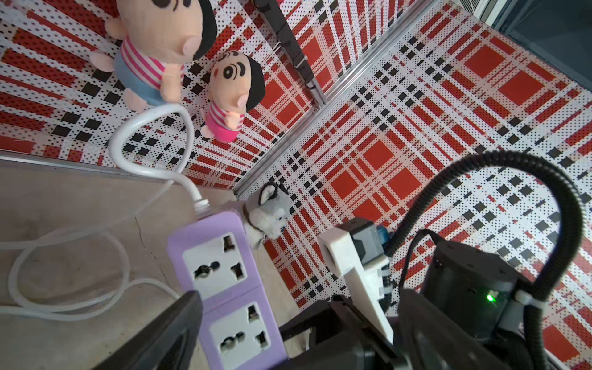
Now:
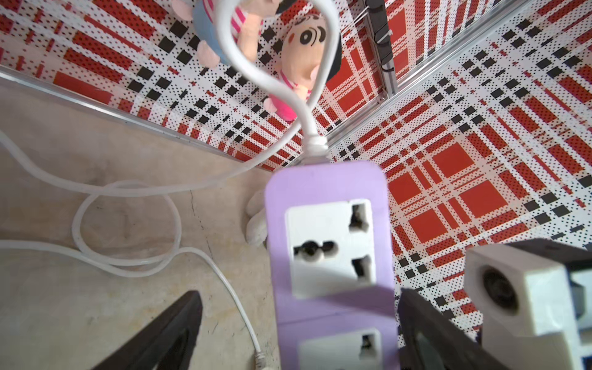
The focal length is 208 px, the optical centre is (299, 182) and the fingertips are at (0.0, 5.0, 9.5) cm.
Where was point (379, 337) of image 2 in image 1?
[257, 305]
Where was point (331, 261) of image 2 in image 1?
[217, 272]
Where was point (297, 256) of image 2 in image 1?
[197, 277]
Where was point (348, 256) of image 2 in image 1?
[228, 267]
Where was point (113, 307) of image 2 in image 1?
[66, 351]
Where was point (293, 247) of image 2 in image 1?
[193, 272]
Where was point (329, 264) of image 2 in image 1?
[216, 275]
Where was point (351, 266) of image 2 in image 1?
[231, 271]
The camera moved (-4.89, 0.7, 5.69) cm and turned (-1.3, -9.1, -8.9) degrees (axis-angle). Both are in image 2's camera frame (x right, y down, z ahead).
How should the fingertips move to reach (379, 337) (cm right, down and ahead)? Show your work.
Match in image 1: (257, 305)
Lens distortion: small
Corrected for the turn = (257, 305) rotated by (1.3, 9.1, 8.9) degrees = (273, 291)
Parallax in x = 273 - 379 = -106 px
Pixels from centre = 273 - 299 = -26 px
Depth = (focal length * move right - pixels from centre * move ahead) / parallax = (208 * (-4.89) - (-26) * 5.69) / (-106) = (-1017.12 - (-147.94)) / (-106) = -869.18 / (-106) = 8.2 cm
Right of the camera: about 3.2 cm
Down from the camera: about 5.7 cm
From the fingertips = (right, down, depth) - fingertips = (3.2, 5.7, 8.2) - (0.0, 5.0, 9.5) = (3.2, 0.7, -1.3) cm
Would the fingertips close on that exact spot? maybe
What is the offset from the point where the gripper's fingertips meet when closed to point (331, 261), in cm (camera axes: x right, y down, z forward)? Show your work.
Match in image 1: (217, 272)
Lens distortion: small
Corrected for the turn = (217, 272) rotated by (1.3, 9.1, 8.9) degrees = (242, 252)
Parallax in x = 242 - 331 = -89 px
Pixels from centre = 242 - 299 = -57 px
Depth = (focal length * move right - pixels from centre * move ahead) / parallax = (208 * (-4.89) - (-57) * 5.69) / (-89) = (-1017.12 - (-324.33)) / (-89) = -692.79 / (-89) = 7.8 cm
Right of the camera: about 1.2 cm
Down from the camera: about 2.7 cm
From the fingertips = (right, down, depth) - fingertips = (1.2, 2.7, 7.8) - (0.0, 5.0, 9.5) = (1.2, -2.3, -1.7) cm
Would the fingertips close on that exact spot? no
